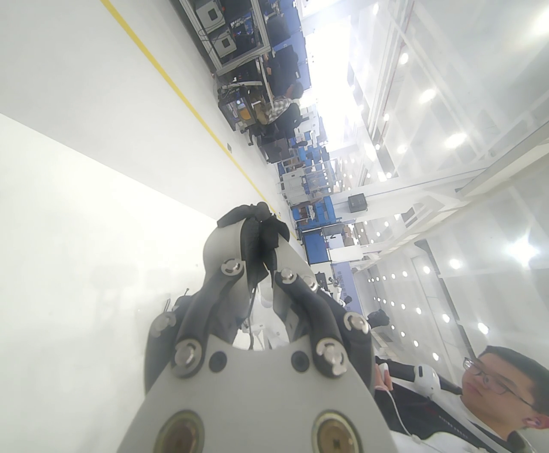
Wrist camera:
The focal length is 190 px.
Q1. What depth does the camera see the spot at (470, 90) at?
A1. 5750 millimeters

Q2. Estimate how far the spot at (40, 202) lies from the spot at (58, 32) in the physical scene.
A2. 1442 millimeters

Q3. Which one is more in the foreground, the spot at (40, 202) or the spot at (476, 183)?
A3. the spot at (40, 202)

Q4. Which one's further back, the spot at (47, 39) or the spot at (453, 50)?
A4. the spot at (453, 50)

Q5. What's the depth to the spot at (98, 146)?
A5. 1073 millimeters

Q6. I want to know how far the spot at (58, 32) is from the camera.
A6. 1012 millimeters

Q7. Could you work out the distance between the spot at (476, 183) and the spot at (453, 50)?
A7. 4022 millimeters

